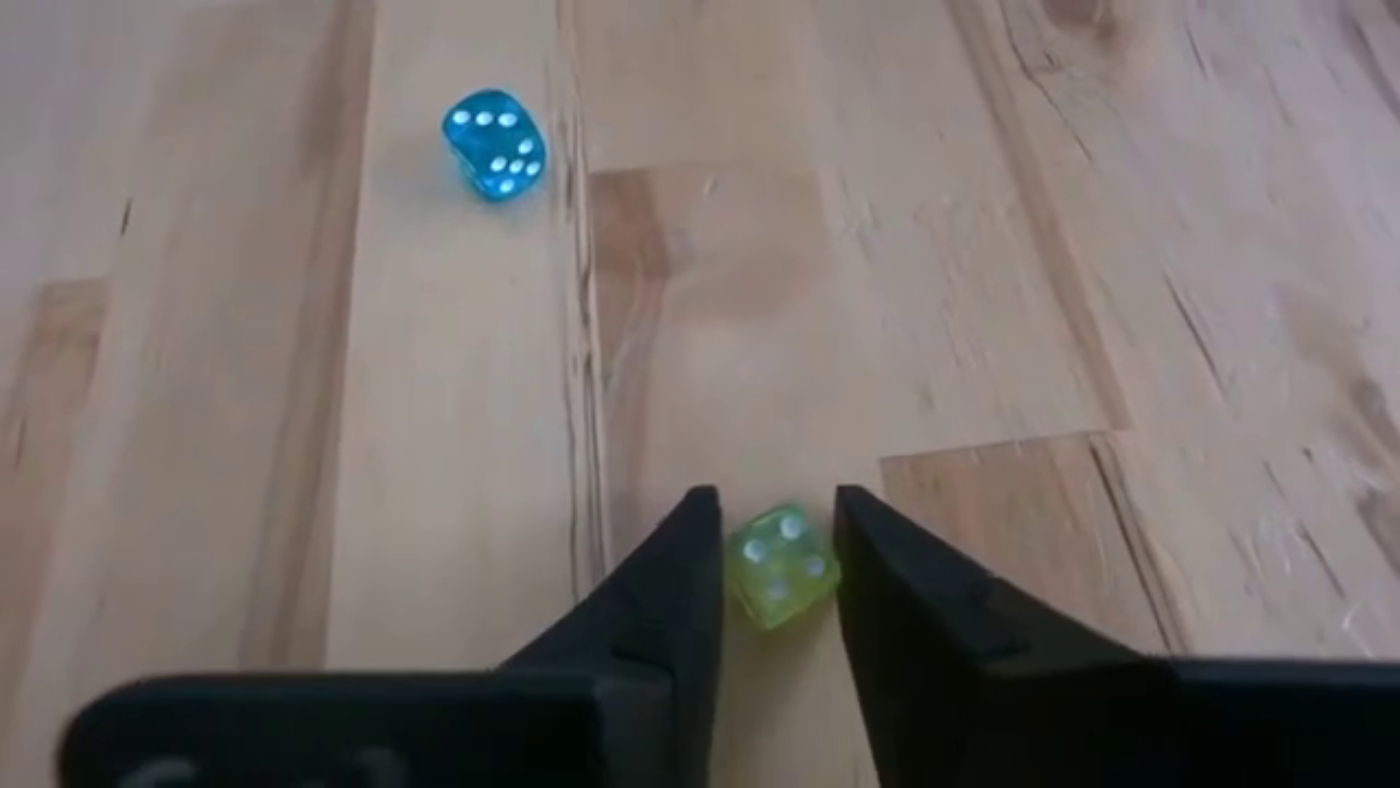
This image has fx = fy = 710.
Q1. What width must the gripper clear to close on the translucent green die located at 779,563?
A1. 14 millimetres.

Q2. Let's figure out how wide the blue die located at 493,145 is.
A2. 13 millimetres.

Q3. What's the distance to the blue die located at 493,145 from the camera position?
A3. 104 millimetres.

